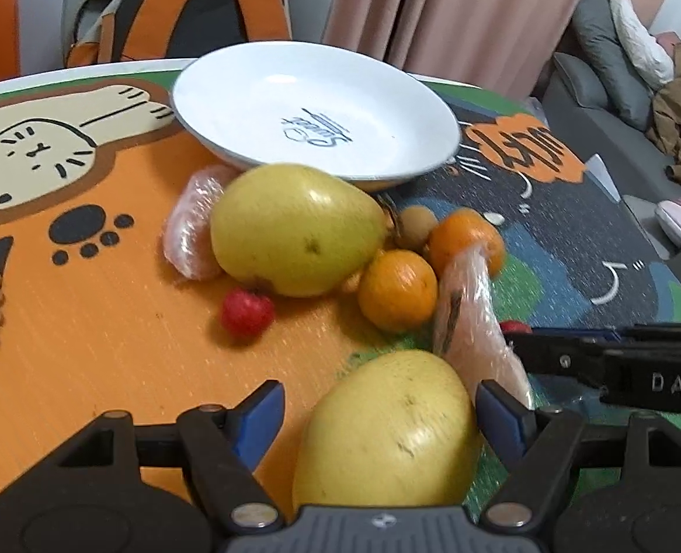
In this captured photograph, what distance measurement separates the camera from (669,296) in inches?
11.78

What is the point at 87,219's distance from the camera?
0.740ft

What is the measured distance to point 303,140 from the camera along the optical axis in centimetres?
30.4

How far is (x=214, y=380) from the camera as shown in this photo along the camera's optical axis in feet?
0.600

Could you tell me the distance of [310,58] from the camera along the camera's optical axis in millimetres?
352

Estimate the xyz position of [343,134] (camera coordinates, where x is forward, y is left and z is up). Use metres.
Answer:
(0.321, -0.001, 0.109)

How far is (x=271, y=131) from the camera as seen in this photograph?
305 millimetres

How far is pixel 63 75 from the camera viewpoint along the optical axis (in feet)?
1.087

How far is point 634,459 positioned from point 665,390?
0.236ft

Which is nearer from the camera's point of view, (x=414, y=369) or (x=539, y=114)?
(x=414, y=369)

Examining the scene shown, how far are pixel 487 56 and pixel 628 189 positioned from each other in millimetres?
818

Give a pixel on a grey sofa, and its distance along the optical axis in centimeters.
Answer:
[609,89], 158.4 centimeters

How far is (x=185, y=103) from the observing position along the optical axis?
0.256 m

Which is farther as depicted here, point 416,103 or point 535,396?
point 416,103

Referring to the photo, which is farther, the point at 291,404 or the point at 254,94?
the point at 254,94

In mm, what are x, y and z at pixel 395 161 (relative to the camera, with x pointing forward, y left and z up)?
(308, -39, 84)

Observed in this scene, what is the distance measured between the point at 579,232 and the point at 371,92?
0.215 metres

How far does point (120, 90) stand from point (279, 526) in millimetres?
384
